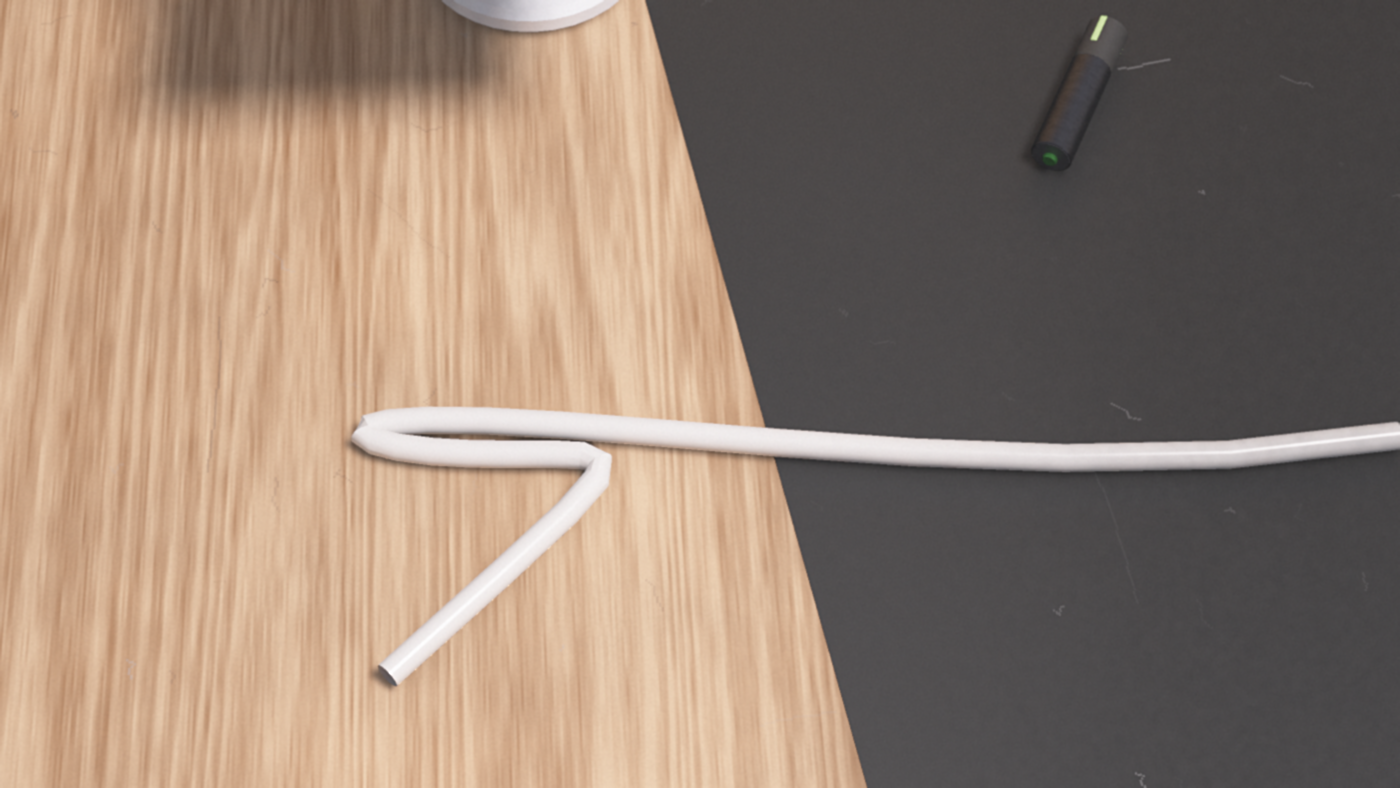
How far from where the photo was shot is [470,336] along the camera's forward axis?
2.072 feet

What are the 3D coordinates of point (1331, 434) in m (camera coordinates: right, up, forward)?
(0.143, -0.009, 0.605)

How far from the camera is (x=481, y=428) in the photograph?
0.61 m

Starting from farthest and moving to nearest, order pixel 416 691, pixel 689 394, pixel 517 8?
pixel 517 8 → pixel 689 394 → pixel 416 691

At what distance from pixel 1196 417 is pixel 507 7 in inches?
7.96

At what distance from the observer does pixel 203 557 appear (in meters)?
0.60

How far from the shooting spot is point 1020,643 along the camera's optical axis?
584 mm

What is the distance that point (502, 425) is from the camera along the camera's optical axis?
61.1 centimetres

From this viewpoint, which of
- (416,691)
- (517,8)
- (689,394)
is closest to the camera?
(416,691)

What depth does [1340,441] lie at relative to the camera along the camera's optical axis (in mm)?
605

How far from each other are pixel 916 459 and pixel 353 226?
0.15 metres

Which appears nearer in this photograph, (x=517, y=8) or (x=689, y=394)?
(x=689, y=394)

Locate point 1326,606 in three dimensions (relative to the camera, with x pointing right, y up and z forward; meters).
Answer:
(0.138, -0.047, 0.588)

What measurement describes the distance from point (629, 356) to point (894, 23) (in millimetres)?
121

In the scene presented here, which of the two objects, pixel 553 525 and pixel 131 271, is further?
pixel 131 271

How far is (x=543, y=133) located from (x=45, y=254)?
0.409 ft

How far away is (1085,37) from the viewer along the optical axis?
0.67m

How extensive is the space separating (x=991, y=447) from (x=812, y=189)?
3.46 inches

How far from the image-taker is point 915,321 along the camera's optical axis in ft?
2.07

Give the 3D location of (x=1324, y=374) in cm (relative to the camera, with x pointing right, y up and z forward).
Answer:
(14.5, 0.5, 62.2)

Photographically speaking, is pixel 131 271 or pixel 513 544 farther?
pixel 131 271

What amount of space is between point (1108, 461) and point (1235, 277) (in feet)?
0.21

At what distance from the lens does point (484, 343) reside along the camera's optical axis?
63.0cm
